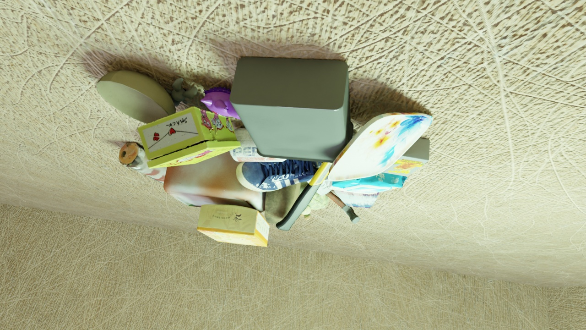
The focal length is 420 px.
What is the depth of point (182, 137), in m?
0.793
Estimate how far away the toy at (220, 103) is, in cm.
79.3
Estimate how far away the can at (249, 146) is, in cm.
95.5
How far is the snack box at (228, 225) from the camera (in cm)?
109.1
